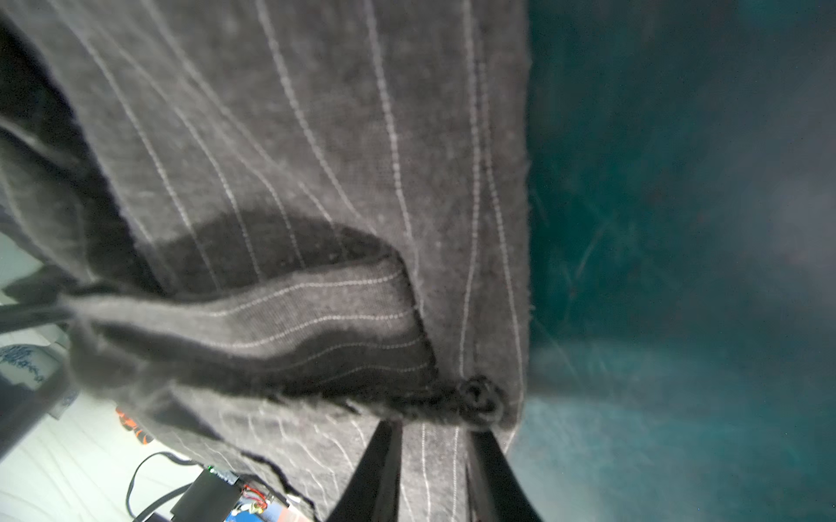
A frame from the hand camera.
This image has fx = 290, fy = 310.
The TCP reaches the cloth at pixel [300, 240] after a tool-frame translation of 30 mm to the left, 57 mm up and 7 mm forward.
